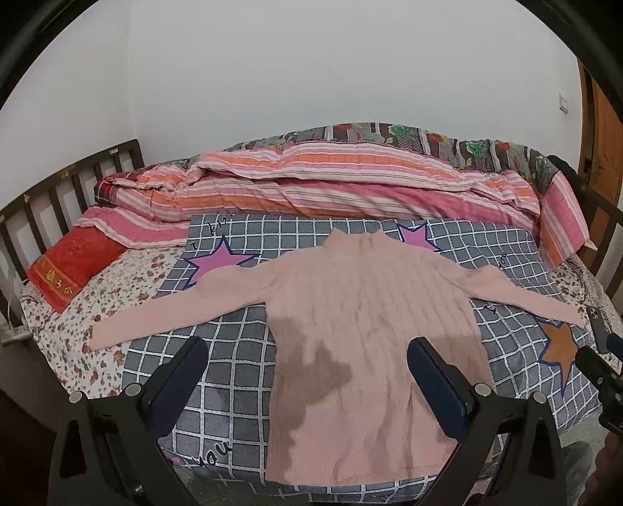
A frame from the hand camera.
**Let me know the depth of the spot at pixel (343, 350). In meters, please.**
0.317 meters.

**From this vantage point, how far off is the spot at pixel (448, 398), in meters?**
Its depth is about 0.067 meters.

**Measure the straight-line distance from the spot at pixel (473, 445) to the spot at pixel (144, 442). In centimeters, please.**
Just about 9.1 centimeters.

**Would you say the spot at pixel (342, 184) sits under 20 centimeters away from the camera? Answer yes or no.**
no

